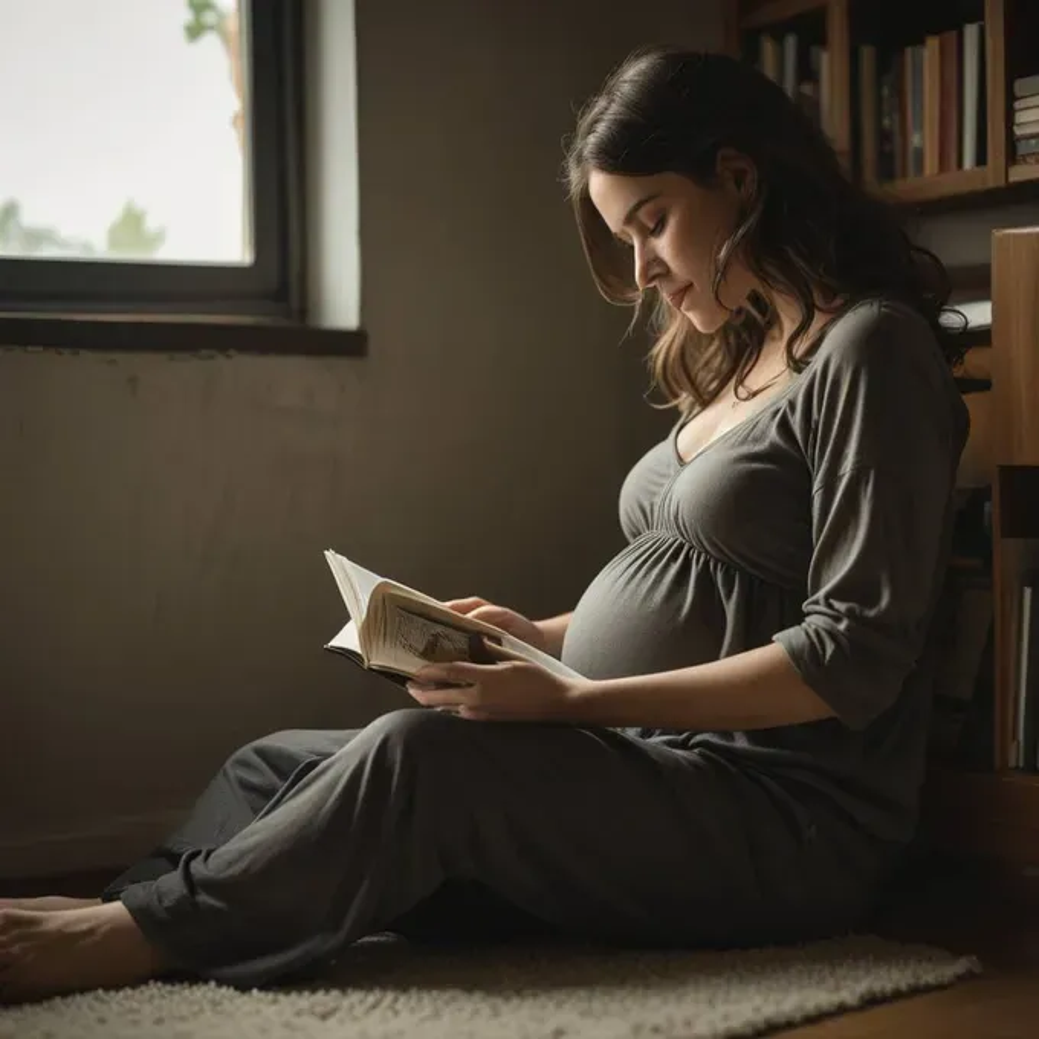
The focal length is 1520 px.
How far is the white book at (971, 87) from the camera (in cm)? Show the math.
Opposite edges: (972, 23), (971, 169)
Physical size ≈ 18.0 cm
Size in the image = √((972 - 971)² + (169 - 23)²) = 146 px
Depth = focal length × physical size / size in the image = 1520 × 18.0 / 146 = 187.4 cm
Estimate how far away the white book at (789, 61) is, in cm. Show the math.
Opposite edges: (790, 32), (790, 96)
Physical size ≈ 8.9 cm
Size in the image = 96 - 32 = 64 px
Depth = focal length × physical size / size in the image = 1520 × 8.9 / 64 = 211.4 cm
